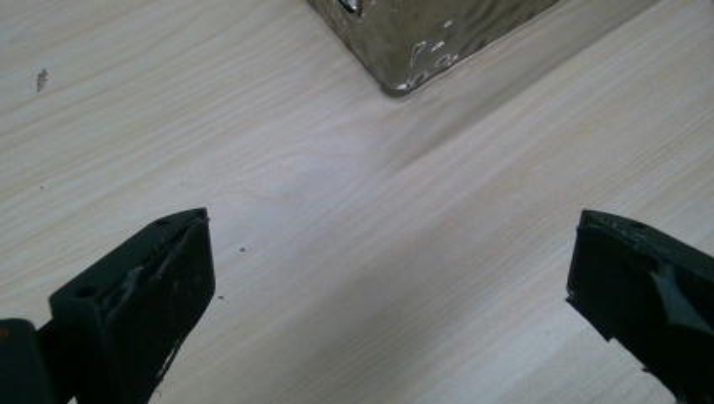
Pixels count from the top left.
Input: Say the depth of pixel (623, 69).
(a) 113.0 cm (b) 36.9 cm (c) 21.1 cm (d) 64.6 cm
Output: c
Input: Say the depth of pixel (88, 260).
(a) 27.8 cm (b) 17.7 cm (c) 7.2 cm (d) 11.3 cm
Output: b
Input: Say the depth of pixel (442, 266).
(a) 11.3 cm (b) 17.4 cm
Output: b
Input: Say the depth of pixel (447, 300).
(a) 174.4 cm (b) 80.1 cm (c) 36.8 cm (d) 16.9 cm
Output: d
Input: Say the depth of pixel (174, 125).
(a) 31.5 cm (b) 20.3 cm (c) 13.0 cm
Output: b
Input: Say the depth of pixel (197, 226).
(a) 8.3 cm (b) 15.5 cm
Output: a
